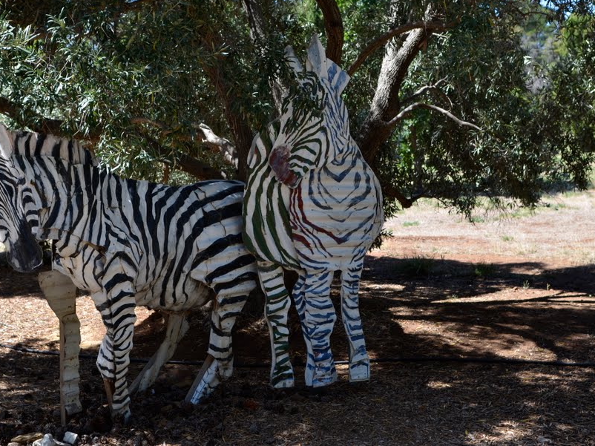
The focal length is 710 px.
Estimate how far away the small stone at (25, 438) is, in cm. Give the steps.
Opposite edges: (8, 443), (42, 437)
Real size ≈ 25.0 cm
Size in pixels = sqrt((42 - 8)^2 + (443 - 437)^2) = 35 px
Depth = focal length * real size / size in pixels = 710 * 25.0 / 35 = 507.1 cm
